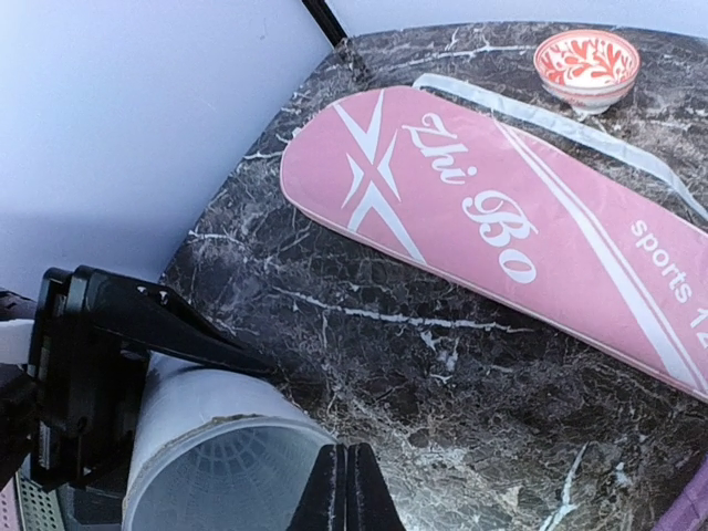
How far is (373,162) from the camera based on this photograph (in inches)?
17.46

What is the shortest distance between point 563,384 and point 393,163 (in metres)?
0.299

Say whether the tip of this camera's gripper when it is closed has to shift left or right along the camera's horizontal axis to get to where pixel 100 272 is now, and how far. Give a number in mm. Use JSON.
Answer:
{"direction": "left", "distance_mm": 94}

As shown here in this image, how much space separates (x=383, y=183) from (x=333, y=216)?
68 millimetres

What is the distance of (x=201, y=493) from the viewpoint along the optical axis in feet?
0.352

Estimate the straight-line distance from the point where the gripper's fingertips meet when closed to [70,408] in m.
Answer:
0.111

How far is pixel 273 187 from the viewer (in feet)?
1.744

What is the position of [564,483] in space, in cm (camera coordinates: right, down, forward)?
(14.9, 14.7, 19.8)

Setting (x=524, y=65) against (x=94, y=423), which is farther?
(x=524, y=65)

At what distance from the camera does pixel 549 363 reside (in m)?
0.246

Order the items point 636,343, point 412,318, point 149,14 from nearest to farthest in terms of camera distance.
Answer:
point 636,343 < point 412,318 < point 149,14

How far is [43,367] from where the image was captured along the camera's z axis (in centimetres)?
11.6

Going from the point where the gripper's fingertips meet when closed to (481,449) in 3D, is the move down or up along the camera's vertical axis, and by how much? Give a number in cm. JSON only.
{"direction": "down", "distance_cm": 8.0}

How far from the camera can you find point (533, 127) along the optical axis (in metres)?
0.345

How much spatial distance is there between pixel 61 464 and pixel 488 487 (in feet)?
0.849

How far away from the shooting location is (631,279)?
0.229 metres

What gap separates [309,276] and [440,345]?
170 mm

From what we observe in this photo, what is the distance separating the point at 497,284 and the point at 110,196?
1.857ft

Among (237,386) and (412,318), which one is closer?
(237,386)

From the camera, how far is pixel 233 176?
2.010 ft

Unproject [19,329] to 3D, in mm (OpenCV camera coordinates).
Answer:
(-144, 28, 124)

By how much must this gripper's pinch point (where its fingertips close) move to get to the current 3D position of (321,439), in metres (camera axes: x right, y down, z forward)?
(-0.007, -0.004, 0.005)

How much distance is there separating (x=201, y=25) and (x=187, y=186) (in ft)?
0.964

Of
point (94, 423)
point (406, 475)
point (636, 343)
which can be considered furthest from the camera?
point (406, 475)

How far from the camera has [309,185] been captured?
47.0 cm

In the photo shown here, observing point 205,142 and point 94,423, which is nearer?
point 94,423

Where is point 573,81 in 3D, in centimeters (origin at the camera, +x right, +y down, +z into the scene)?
(25.5, -20.6, 33.3)
